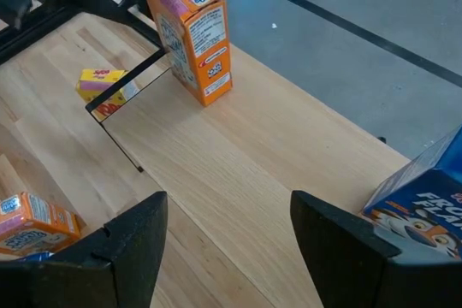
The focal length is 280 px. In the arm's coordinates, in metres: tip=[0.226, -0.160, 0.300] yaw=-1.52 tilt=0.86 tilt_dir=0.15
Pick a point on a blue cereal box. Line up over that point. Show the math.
Blue cereal box: pixel (420, 204)
Spot straight below the gripper: (240, 260)
Offset right in the picture: about 0.119 m
Offset up in the picture: about 0.020 m
Picture right, in the arm's axes = (cos(yaw), sin(yaw)) = (cos(-1.52), sin(-1.52)) = (0.051, -0.999)
Picture up, in the arm's axes = (-sin(yaw), cos(yaw)) = (0.999, 0.051)
Move = offset right * picture right + offset up * picture up = 0.119 * (0.051, -0.999) + 0.020 * (0.999, 0.051) = (0.026, -0.118) m
Target = tip + move = (0.226, -0.160) + (0.026, -0.118) = (0.252, -0.278) m
Distance to move = sqrt(0.026^2 + (-0.118)^2) = 0.121 m
Lined up already (within 0.02 m)? 0.121 >= 0.02, so no
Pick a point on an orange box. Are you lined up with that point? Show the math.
Orange box: pixel (190, 20)
Spot straight below the gripper: (240, 260)
Offset right in the picture: about -0.028 m
Offset up in the picture: about 0.164 m
Picture right, in the arm's axes = (cos(yaw), sin(yaw)) = (cos(-1.52), sin(-1.52)) = (0.051, -0.999)
Picture up, in the arm's axes = (-sin(yaw), cos(yaw)) = (0.999, 0.051)
Move = offset right * picture right + offset up * picture up = -0.028 * (0.051, -0.999) + 0.164 * (0.999, 0.051) = (0.162, 0.036) m
Target = tip + move = (0.226, -0.160) + (0.162, 0.036) = (0.388, -0.124) m
Distance to move = sqrt(0.162^2 + 0.036^2) = 0.166 m
Lined up (within 0.02 m)? 0.166 >= 0.02, so no
